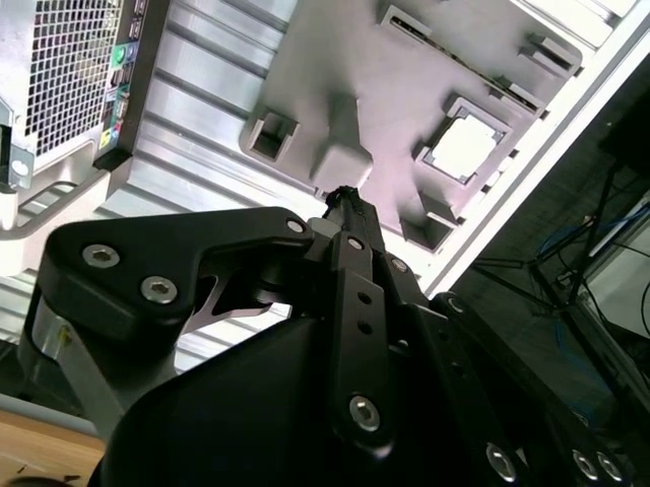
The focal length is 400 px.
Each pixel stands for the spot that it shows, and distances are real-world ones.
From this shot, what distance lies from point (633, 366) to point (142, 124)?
128.8 centimetres

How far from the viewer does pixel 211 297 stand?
0.101 meters

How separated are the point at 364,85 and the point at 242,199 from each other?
0.522 ft

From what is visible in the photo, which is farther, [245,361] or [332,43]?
[332,43]

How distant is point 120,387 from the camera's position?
0.069 meters

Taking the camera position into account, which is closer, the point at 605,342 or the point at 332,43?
the point at 332,43

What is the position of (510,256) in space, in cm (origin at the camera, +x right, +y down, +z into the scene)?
(66.0, 5.6, 141.8)

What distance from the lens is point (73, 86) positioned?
253 millimetres

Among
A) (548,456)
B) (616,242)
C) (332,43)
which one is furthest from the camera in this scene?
(616,242)

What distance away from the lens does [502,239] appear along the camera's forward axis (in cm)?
138.4

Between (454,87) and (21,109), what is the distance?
29.9cm

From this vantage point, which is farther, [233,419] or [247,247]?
[247,247]

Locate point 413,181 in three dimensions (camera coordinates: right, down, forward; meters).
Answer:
(0.084, -0.055, 0.377)

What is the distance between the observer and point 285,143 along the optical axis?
32.1cm

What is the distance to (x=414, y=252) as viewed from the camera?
1.398ft

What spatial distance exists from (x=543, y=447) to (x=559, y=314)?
46.07 inches

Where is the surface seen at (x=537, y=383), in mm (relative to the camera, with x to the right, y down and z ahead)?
(55, 37, 102)

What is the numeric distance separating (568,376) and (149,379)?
2.042 m

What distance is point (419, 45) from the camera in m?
0.315

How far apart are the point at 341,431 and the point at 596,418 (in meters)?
2.345

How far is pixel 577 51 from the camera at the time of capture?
12.04 inches

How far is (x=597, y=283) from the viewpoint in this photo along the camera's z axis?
4.264 ft

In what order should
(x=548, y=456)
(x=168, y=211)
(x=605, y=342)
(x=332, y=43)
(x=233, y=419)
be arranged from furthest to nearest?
(x=605, y=342), (x=168, y=211), (x=332, y=43), (x=548, y=456), (x=233, y=419)
